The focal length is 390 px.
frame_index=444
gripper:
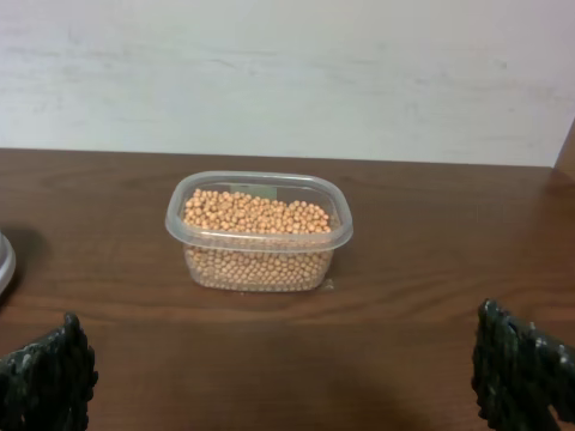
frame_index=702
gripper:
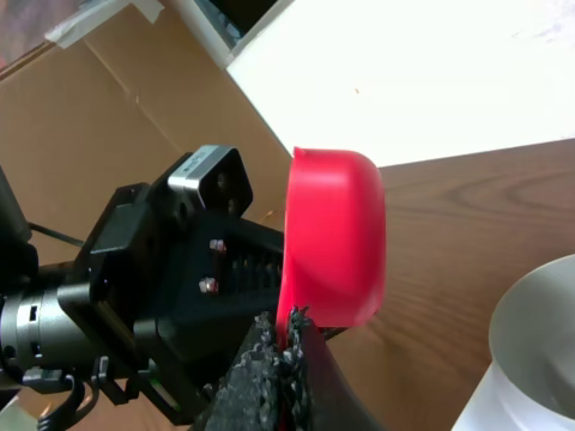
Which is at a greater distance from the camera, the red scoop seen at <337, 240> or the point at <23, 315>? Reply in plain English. The point at <23, 315>, by depth.
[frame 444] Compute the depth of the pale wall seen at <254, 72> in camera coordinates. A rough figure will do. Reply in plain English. 55cm, roughly.
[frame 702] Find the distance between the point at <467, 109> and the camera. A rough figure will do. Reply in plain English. Estimated at 58cm.
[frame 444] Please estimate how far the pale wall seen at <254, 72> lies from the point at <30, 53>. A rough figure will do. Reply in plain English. Best guess: 30cm.
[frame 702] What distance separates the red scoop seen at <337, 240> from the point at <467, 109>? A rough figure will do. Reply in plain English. Best guess: 56cm.
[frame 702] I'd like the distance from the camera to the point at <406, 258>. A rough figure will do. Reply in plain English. The camera is 51cm from the point at <406, 258>.
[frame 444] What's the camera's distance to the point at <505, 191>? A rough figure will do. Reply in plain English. Around 59cm.
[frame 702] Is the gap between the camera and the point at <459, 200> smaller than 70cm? yes
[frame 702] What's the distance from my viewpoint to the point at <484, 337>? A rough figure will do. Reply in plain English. It's about 35cm away.
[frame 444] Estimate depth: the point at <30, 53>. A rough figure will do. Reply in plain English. I'd say 51cm.
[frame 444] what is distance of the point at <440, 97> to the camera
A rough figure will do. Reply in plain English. It's about 60cm away.
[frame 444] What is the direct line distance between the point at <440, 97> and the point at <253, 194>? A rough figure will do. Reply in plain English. Best guess: 38cm.
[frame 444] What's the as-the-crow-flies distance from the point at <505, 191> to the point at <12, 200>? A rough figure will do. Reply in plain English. Roughly 67cm in a straight line.
